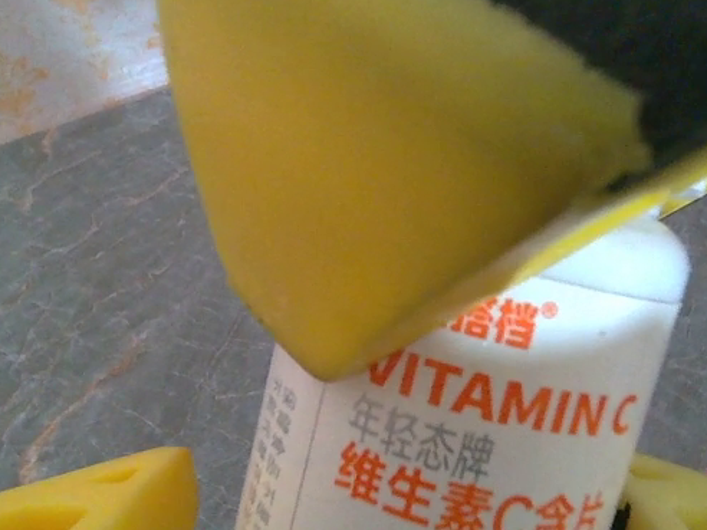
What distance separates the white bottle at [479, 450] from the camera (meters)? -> ~0.053 m
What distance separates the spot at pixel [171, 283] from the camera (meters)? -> ~0.333 m
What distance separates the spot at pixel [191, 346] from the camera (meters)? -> ~0.301 m
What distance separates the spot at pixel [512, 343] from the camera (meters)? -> ~0.051 m
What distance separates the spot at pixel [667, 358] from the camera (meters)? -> ~0.294 m
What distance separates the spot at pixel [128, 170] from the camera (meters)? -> ~0.412 m
